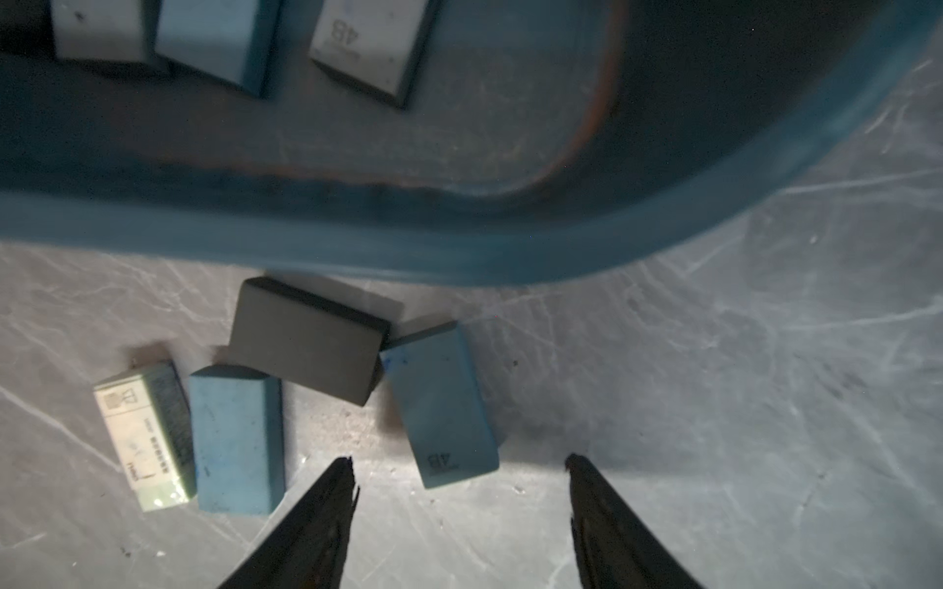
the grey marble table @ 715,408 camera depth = 10.5 centimetres
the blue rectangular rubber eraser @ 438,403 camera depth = 9.9 centimetres
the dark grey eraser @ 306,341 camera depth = 10.0 centimetres
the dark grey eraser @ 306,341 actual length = 4.6 centimetres
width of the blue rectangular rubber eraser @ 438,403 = 2.5 centimetres
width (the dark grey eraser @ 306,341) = 2.6 centimetres
